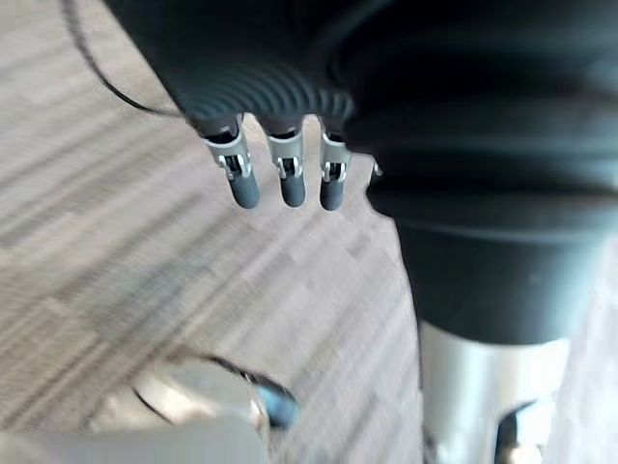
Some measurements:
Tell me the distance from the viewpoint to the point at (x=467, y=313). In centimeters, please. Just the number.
6.8
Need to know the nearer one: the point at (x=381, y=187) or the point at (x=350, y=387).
point at (x=381, y=187)
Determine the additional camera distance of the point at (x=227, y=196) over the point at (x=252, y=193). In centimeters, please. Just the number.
40.7
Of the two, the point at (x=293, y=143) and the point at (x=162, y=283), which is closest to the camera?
point at (x=293, y=143)
